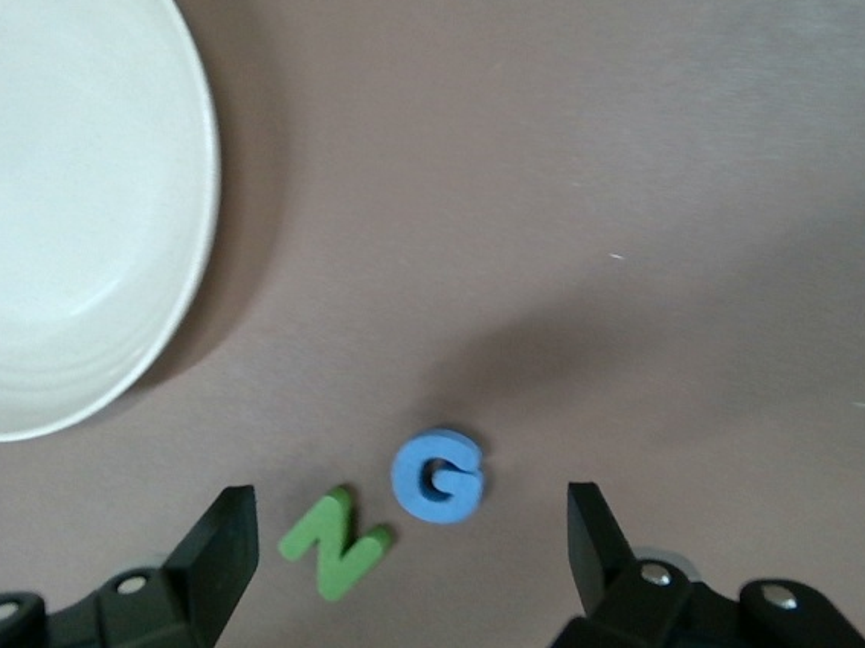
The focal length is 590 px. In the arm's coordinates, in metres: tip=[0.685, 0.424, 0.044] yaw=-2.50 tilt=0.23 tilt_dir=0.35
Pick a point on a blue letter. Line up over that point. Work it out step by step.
Blue letter: pixel (437, 474)
Spot straight below the gripper: (441, 454)
Offset right in the picture ≈ -0.002 m
Offset up in the picture ≈ -0.007 m
Picture right, in the arm's axes = (cos(yaw), sin(yaw)) = (cos(-2.50), sin(-2.50)) = (-0.801, -0.598)
Picture up, in the arm's axes = (-sin(yaw), cos(yaw)) = (0.598, -0.801)
Move = offset right · picture right + offset up · picture up = -0.002 · (-0.801, -0.598) + (-0.007) · (0.598, -0.801) = (-0.003, 0.007) m
New position = tip + move = (0.685, 0.424) + (-0.003, 0.007) = (0.682, 0.431) m
Length of the move = √((-0.003)² + 0.007²) = 0.008 m
Lined up already (within 0.02 m)? 0.008 < 0.02, so yes
